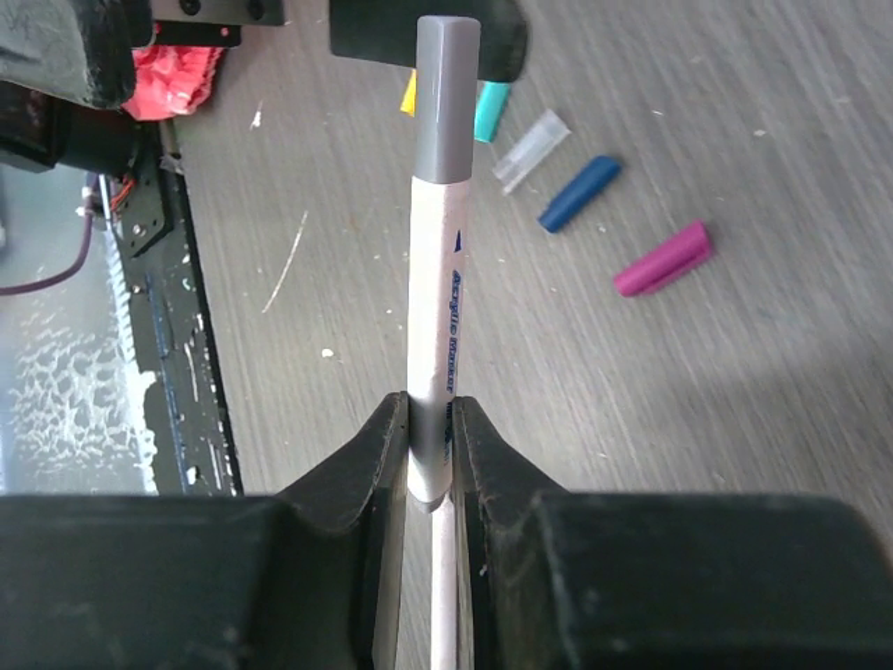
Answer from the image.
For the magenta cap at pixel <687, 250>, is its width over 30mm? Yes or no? no
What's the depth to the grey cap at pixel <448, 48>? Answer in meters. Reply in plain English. The z-distance from the camera to the grey cap at pixel <448, 48> is 0.10m.
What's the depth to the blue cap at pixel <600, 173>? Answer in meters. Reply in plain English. Relative to the camera, the blue cap at pixel <600, 173> sits at a depth of 0.24m.
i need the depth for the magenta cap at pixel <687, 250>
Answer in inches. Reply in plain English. The estimated depth of the magenta cap at pixel <687, 250> from the camera is 9in.
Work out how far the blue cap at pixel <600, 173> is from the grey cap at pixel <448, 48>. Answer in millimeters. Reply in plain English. The Euclidean distance from the blue cap at pixel <600, 173> to the grey cap at pixel <448, 48> measures 158mm.
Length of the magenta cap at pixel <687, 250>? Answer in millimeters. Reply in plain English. The maximum extent of the magenta cap at pixel <687, 250> is roughly 41mm.
